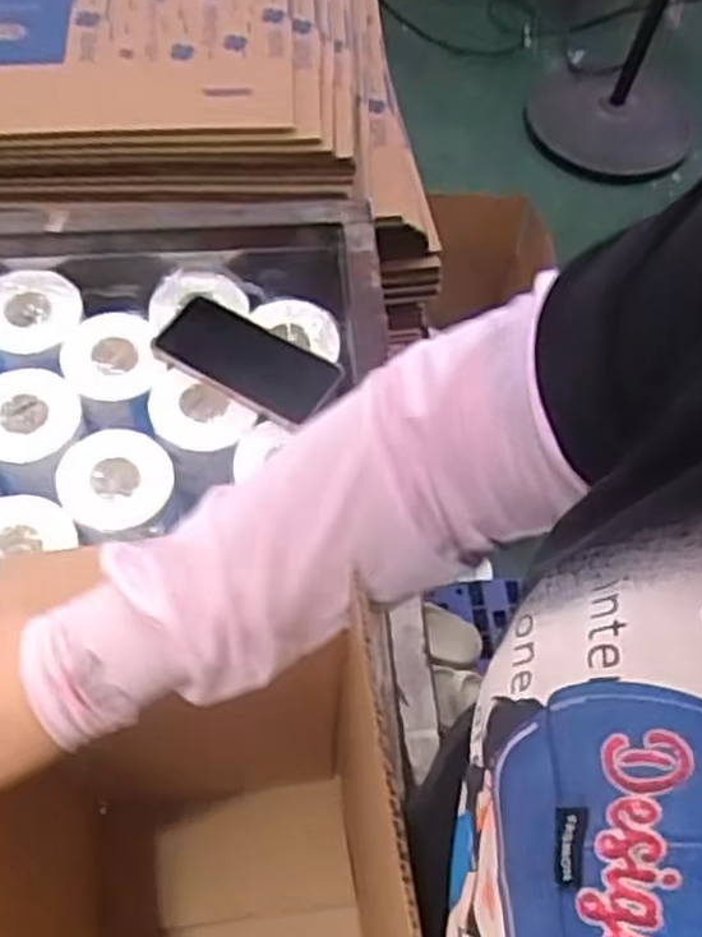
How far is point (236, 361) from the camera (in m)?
0.831
